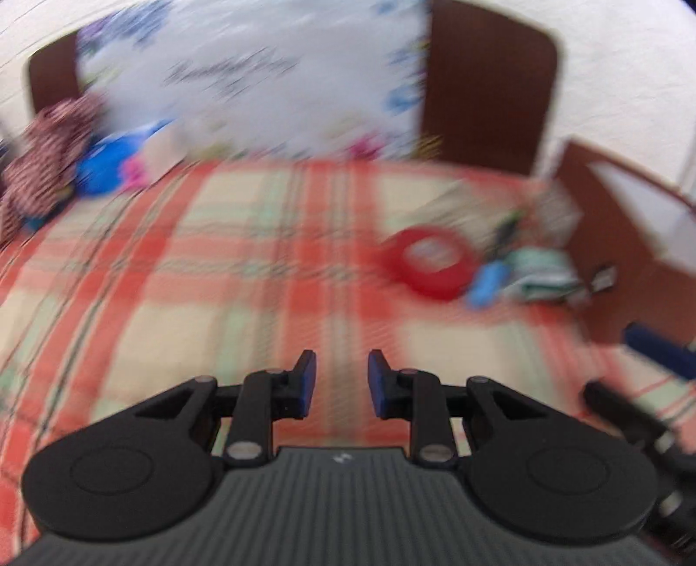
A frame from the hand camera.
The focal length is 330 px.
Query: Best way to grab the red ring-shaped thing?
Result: Pinch it gently by the rim.
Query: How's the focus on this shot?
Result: The gripper is fairly sharp, but the scene behind it is blurry.
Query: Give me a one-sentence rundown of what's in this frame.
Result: A black two-fingered gripper faces a plaid-covered surface with a few small items on it, a floral white cushion-like item at the back and a brown box-like object on the right.
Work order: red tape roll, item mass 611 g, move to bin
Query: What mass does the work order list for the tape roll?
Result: 611 g
Query: Is it the red tape roll @ 429,261 or point 531,411 that's farther from the camera?
Result: The red tape roll @ 429,261 is the farther one.
